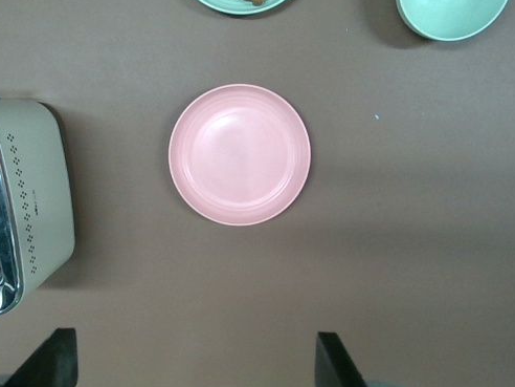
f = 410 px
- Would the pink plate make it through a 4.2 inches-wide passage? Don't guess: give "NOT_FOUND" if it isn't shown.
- no
